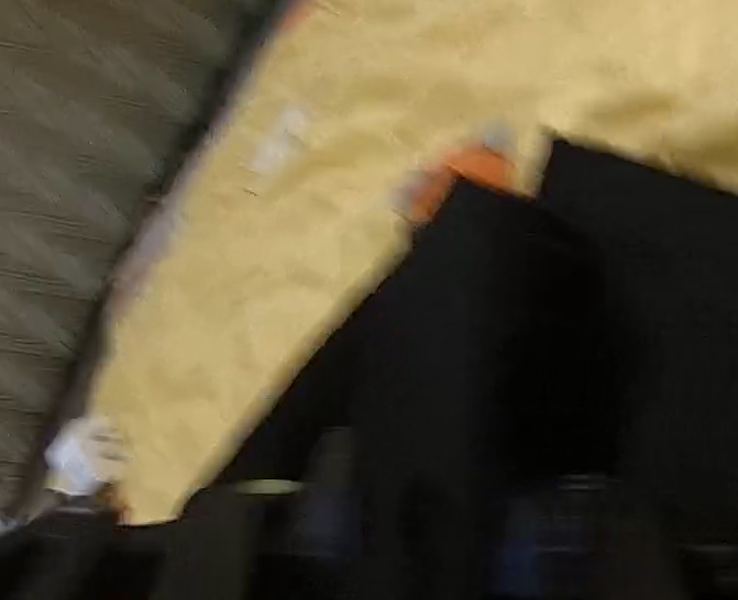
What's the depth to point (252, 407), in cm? Somewhere near 30.2 centimeters.
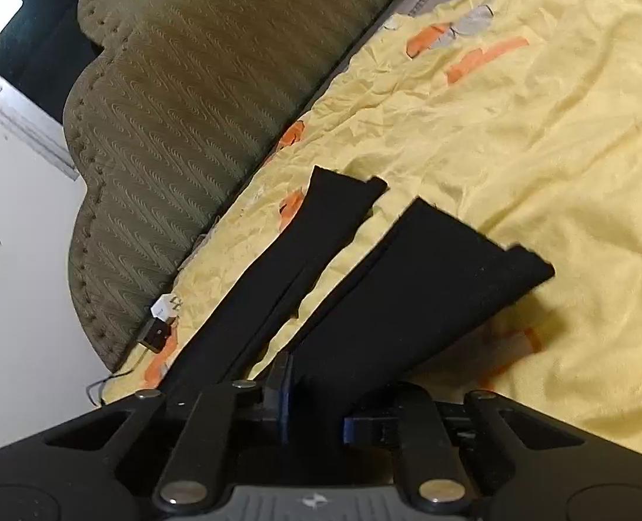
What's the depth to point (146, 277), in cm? Somewhere near 114.5 centimeters.
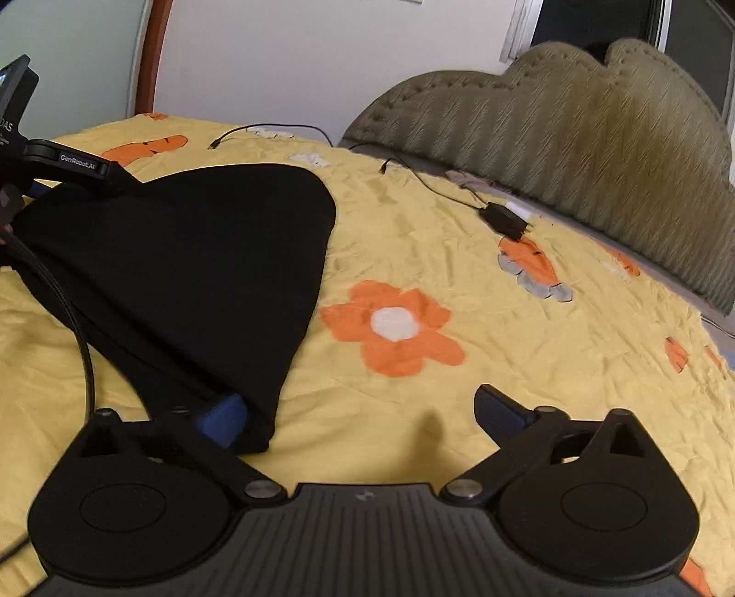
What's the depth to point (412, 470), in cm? Somewhere near 14.9 centimeters.
